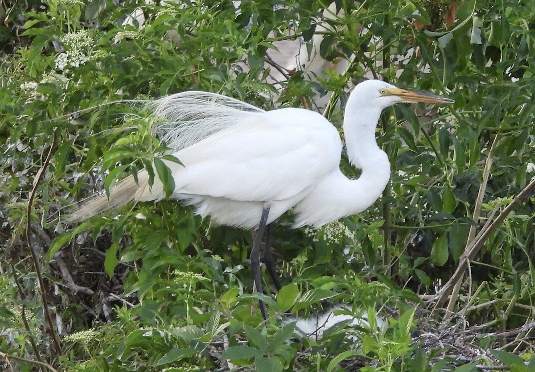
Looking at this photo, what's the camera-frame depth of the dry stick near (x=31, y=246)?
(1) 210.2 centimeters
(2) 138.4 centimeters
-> (1) 210.2 centimeters
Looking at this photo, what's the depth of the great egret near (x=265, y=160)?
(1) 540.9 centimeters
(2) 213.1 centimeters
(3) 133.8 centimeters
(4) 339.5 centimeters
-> (2) 213.1 centimeters
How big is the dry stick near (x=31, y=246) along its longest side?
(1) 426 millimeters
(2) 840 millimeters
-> (1) 426 millimeters
